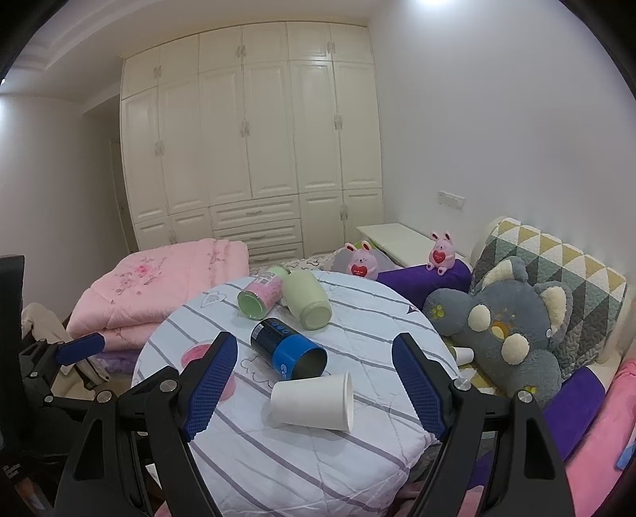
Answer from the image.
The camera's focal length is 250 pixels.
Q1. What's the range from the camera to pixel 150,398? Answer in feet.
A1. 0.2ft

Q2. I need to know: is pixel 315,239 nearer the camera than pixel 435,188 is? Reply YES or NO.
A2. NO

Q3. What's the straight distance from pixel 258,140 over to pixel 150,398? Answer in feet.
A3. 6.9ft

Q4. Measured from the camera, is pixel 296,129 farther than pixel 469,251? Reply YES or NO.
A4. YES

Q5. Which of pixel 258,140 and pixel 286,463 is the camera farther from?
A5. pixel 258,140

